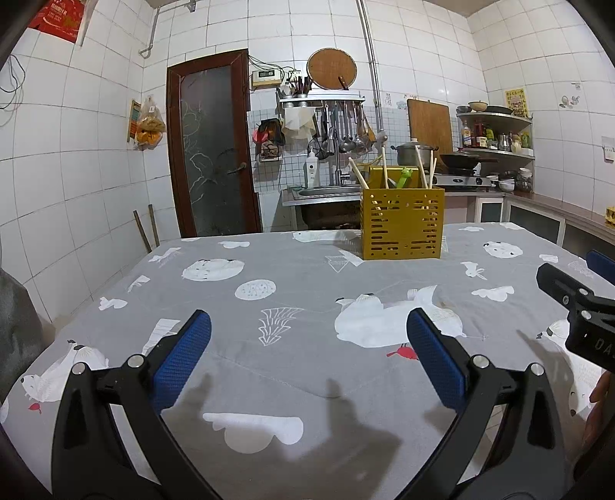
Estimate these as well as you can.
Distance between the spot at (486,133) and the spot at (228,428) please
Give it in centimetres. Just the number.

233.5

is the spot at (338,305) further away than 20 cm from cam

Yep.

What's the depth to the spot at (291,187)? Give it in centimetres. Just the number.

162.4

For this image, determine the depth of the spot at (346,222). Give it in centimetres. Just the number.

124.5

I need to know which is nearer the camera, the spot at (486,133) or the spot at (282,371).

spot at (282,371)

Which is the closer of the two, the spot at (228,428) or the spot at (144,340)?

spot at (228,428)

